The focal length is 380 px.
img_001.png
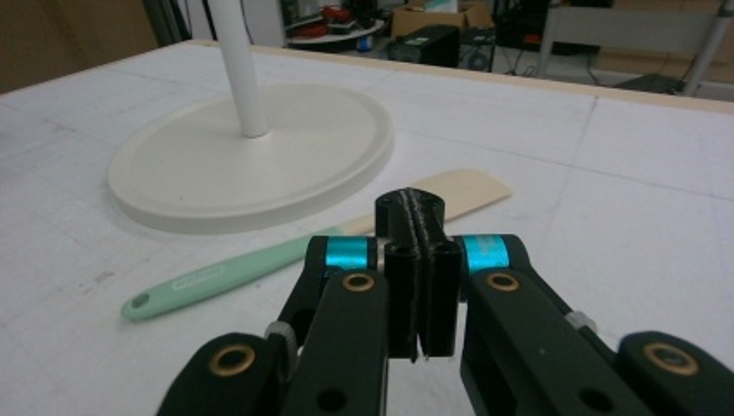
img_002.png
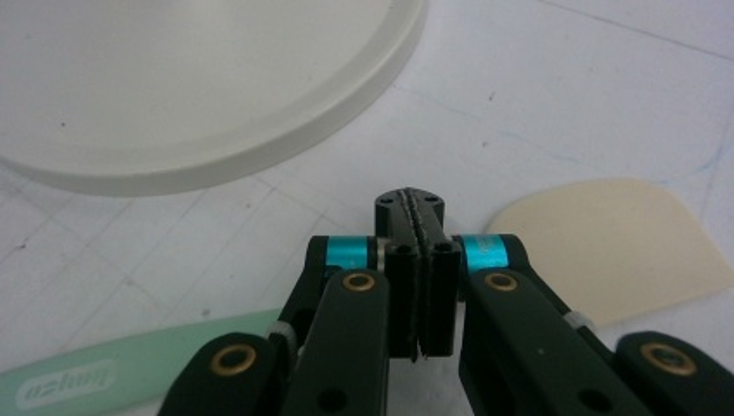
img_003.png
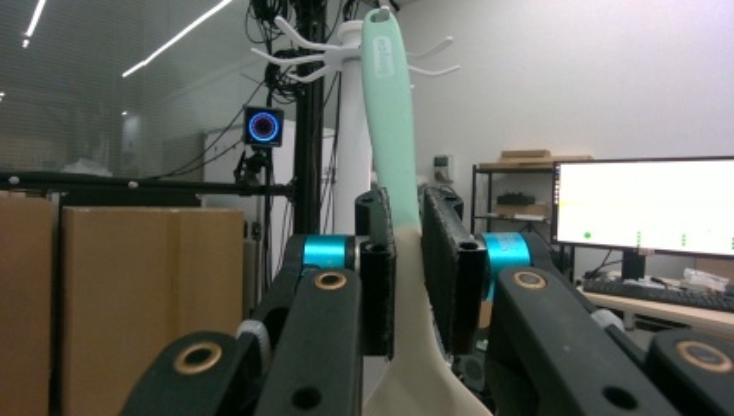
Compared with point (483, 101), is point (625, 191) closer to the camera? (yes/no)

yes

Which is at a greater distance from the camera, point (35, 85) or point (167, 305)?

point (35, 85)

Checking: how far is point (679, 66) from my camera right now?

245.7 cm

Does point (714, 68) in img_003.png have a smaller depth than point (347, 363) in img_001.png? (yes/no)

no

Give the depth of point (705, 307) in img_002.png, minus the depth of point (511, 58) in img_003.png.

-307.0 cm

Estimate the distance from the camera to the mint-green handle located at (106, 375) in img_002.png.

10.3 cm

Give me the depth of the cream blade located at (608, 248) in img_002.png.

11.2 cm

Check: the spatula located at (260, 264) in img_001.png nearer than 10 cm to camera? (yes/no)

no

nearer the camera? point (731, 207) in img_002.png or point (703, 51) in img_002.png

point (731, 207) in img_002.png

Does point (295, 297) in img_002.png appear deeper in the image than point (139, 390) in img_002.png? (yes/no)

no

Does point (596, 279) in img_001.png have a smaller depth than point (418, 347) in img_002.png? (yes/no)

no

